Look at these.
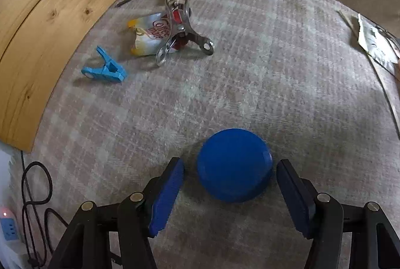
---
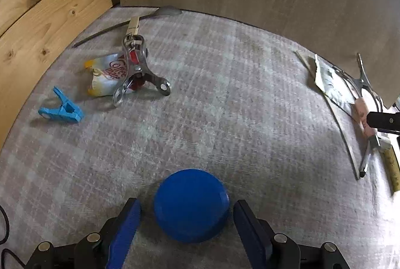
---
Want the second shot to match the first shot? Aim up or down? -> Down
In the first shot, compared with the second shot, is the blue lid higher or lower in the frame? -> Higher
